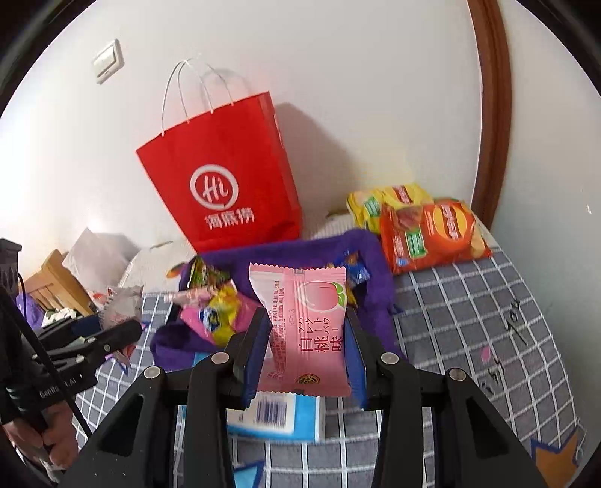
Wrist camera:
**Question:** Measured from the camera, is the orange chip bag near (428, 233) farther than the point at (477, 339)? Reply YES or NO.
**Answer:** YES.

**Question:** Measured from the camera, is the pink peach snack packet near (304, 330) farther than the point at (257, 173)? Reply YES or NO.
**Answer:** NO.

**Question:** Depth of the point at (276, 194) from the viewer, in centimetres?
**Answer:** 35.6

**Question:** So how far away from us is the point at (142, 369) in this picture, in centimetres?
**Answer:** 28.8

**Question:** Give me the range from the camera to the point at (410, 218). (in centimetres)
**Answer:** 32.5

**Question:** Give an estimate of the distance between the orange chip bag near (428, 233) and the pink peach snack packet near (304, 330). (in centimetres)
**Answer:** 29.3

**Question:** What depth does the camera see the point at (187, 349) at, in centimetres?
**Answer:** 30.4

